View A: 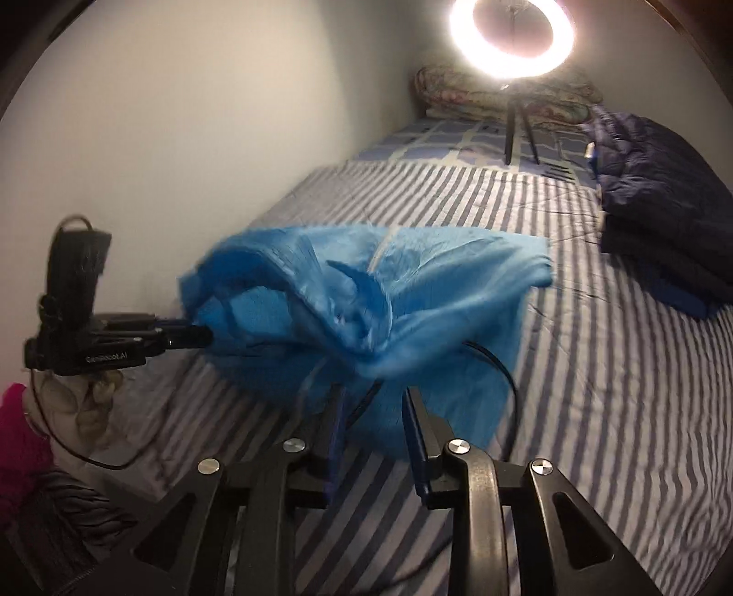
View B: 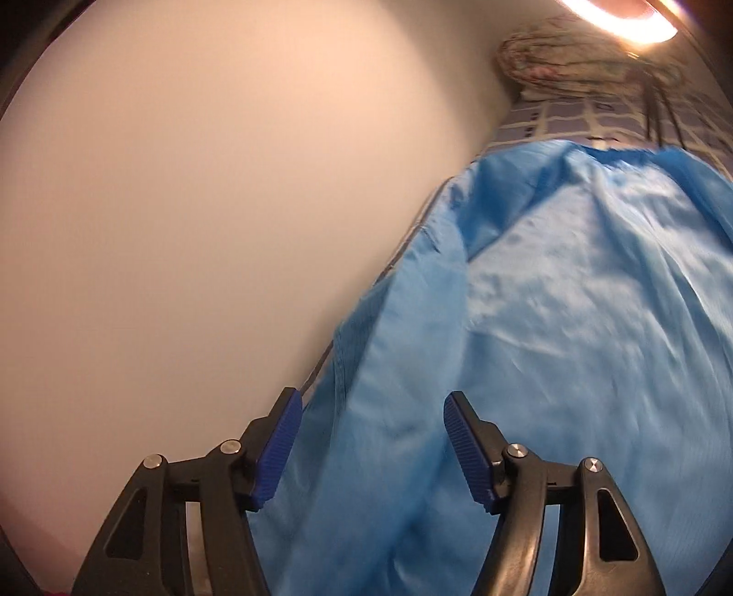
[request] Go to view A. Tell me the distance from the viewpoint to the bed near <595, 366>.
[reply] about 210 mm
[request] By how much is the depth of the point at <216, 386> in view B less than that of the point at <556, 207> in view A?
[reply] 94 mm
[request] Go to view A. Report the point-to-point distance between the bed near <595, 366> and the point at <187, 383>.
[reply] about 488 mm
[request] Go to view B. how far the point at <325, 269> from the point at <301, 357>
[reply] about 125 mm
